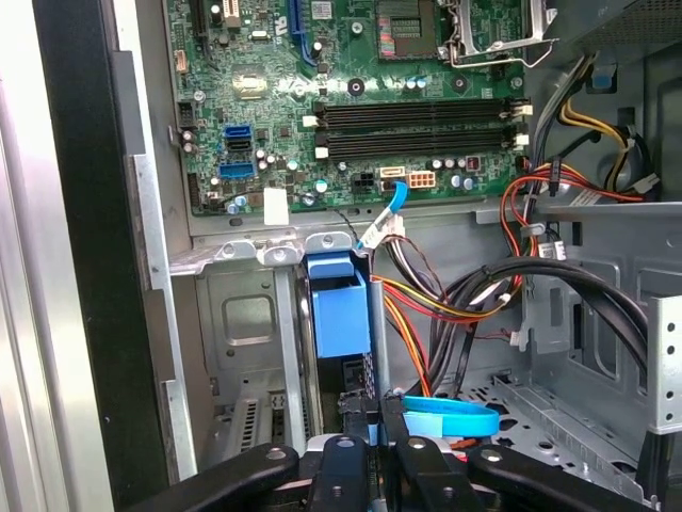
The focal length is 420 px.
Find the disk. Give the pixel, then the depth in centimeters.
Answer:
[342, 308], 16.4 centimeters

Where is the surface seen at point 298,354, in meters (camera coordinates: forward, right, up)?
(0.170, -0.017, -0.038)

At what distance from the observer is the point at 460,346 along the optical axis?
1.121ft

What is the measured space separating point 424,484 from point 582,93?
1.146 feet

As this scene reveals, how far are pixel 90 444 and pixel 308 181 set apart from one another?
254 millimetres

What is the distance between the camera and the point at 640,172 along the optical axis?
1.105ft

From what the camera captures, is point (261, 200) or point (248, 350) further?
point (248, 350)

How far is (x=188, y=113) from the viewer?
277mm

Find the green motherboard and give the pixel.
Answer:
[363, 96]

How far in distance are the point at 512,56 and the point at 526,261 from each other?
0.15 meters

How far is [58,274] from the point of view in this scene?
0.973ft

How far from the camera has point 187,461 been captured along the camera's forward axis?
0.15 meters

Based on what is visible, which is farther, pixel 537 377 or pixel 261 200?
pixel 537 377

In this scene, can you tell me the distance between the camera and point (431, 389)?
0.27 meters

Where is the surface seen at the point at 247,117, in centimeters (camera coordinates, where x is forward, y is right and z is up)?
(28.9, -6.4, 9.8)

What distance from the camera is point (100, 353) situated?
13.7 cm

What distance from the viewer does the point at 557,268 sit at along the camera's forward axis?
25.2 cm

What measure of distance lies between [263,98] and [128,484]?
23.9cm

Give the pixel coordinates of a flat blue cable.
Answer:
(454, 416)

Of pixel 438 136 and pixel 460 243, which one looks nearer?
pixel 438 136
